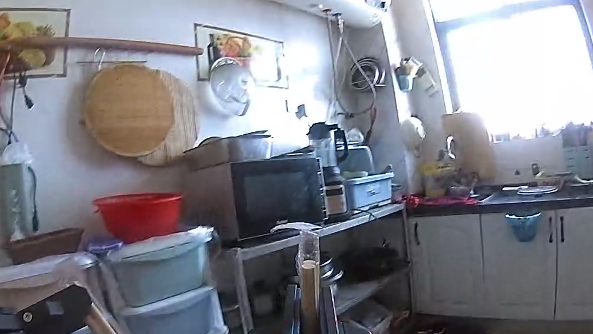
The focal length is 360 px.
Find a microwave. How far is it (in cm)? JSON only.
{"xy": [244, 200], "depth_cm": 118.5}
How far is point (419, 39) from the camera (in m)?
2.33
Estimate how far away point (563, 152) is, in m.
1.79
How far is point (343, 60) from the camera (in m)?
2.13
